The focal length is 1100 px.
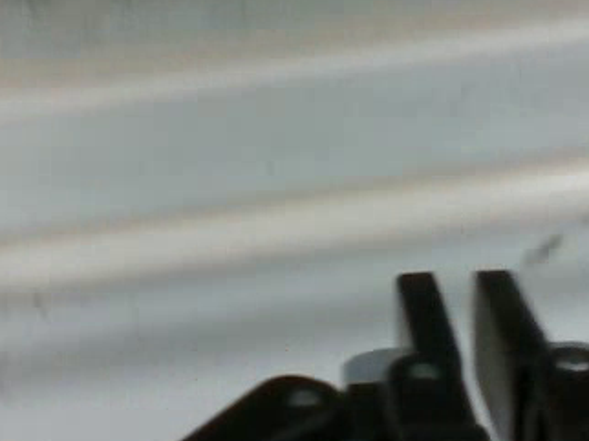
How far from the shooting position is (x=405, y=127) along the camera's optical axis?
0.445 metres

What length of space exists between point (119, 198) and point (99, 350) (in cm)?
7.1

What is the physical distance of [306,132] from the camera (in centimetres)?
44.4

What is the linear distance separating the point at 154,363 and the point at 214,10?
18.7 centimetres

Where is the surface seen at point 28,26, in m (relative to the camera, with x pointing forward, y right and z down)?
(0.496, -0.119, -0.087)

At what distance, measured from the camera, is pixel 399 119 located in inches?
17.60

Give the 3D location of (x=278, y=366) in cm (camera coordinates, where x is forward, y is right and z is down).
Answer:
(37.4, -0.5, 5.0)

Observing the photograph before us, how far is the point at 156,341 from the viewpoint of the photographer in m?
0.384

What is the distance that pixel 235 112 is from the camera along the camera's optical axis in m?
0.451

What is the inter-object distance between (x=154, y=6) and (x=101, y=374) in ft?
0.634

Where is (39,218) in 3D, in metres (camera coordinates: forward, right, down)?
(0.426, -0.098, -0.001)

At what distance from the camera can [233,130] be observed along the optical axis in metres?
0.446

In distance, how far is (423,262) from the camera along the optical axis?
15.51 inches

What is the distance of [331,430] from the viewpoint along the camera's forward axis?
137 mm

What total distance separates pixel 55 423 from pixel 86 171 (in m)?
0.111

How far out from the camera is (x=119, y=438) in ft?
1.194
